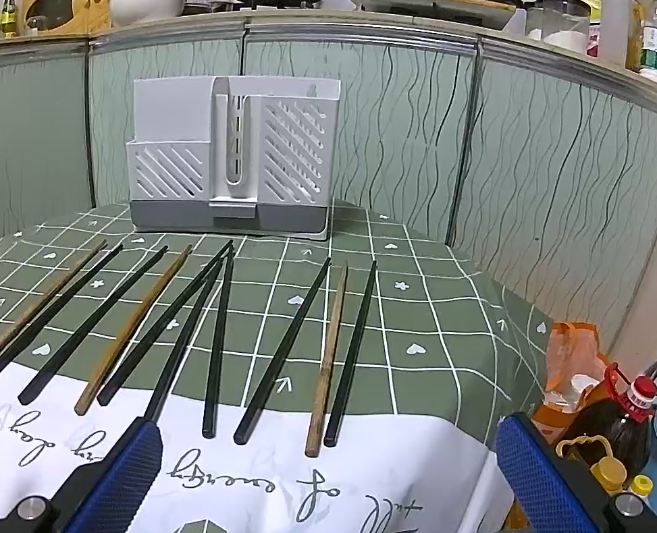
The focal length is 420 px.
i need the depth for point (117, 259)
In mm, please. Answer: 399 mm
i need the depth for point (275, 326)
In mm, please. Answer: 321 mm
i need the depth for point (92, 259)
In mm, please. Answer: 398 mm
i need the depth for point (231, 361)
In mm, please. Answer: 280 mm
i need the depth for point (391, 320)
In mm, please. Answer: 349 mm
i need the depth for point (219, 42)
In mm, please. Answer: 748 mm
